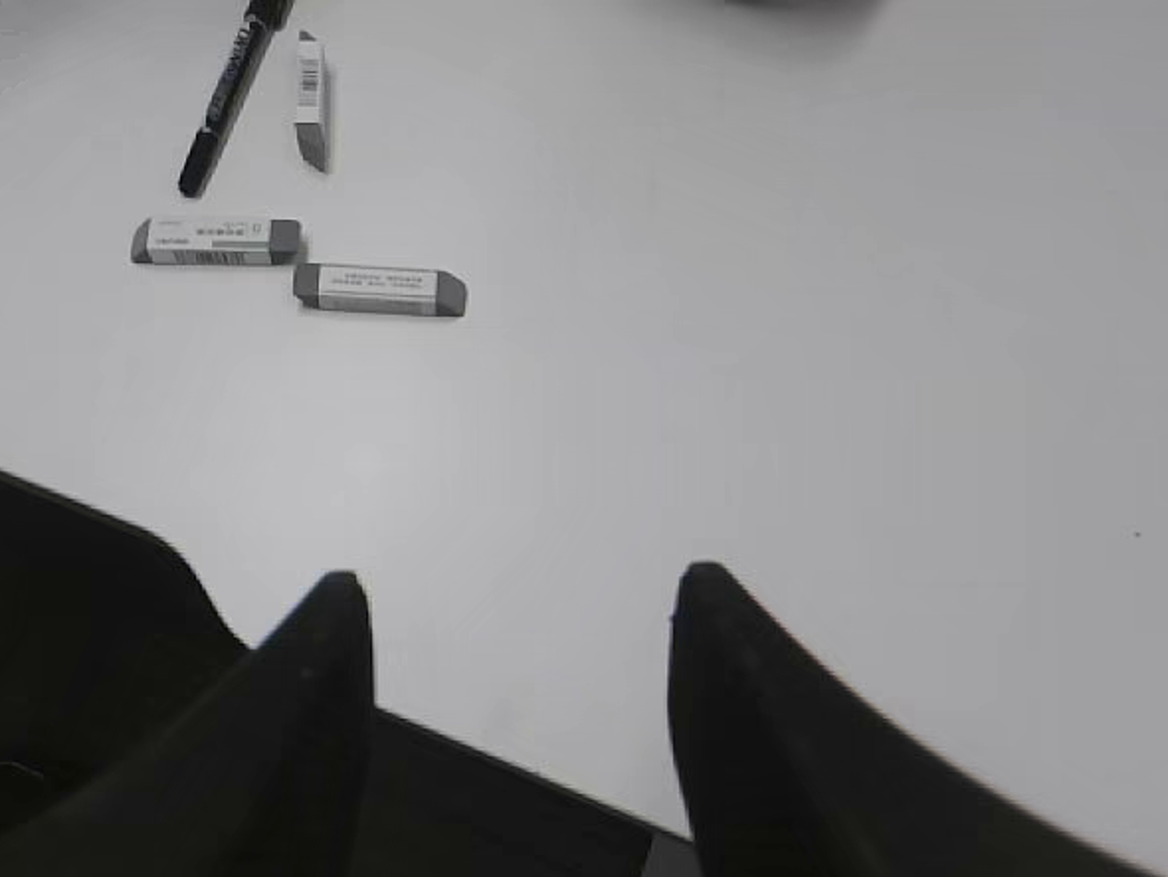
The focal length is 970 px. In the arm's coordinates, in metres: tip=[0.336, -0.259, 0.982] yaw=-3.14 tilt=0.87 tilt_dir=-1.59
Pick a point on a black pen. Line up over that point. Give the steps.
Black pen: pixel (238, 74)
Going straight down, the gripper lands at: (492, 871)
Error right in the image ≈ -0.111 m
Error up in the image ≈ 0.285 m
Image right, in the arm's axes = (cos(yaw), sin(yaw)) = (cos(-3.14), sin(-3.14)) = (-1.000, -0.002)
Image up, in the arm's axes = (-sin(yaw), cos(yaw)) = (0.002, -1.000)
Move = error right × image right + error up × image up = -0.111 × (-1.000, -0.002) + 0.285 × (0.002, -1.000) = (0.112, -0.285) m
New position = tip + move = (0.336, -0.259) + (0.112, -0.285) = (0.448, -0.544) m
Length of the move = √(0.112² + (-0.285)²) = 0.306 m
Lined up already (within 0.02 m)? 0.306 ≥ 0.02, so no
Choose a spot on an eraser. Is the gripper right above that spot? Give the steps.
Eraser: pixel (351, 288)
Going straight down, the gripper lands at: (492, 871)
Error right in the image ≈ -0.057 m
Error up in the image ≈ 0.180 m
Image right, in the arm's axes = (cos(yaw), sin(yaw)) = (cos(-3.14), sin(-3.14)) = (-1.000, -0.002)
Image up, in the arm's axes = (-sin(yaw), cos(yaw)) = (0.002, -1.000)
Move = error right × image right + error up × image up = -0.057 × (-1.000, -0.002) + 0.180 × (0.002, -1.000) = (0.057, -0.180) m
New position = tip + move = (0.336, -0.259) + (0.057, -0.180) = (0.393, -0.439) m
Length of the move = √(0.057² + (-0.180)²) = 0.189 m
Lined up (within 0.02 m)? 0.189 ≥ 0.02, so no
